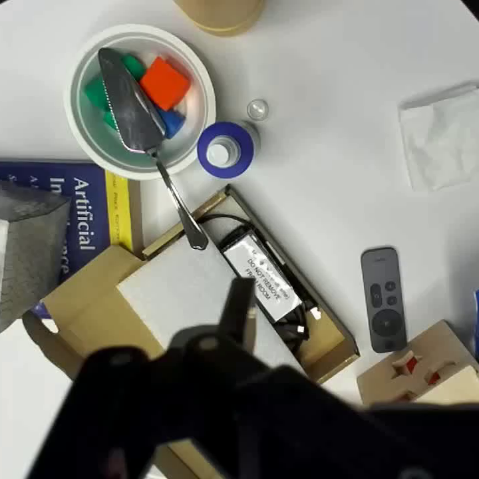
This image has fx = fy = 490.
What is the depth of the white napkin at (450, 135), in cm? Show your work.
Actual size ≈ 10.7 cm
Edges: (442, 92), (460, 182)
Apparent size = √((460 − 442)² + (182 − 92)²) = 92 px
Depth = focal length × actual size / apparent size = 490 × 10.7 / 92 = 57.0 cm
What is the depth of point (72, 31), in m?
0.532
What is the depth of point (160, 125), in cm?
53.6
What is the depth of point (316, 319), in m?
0.610
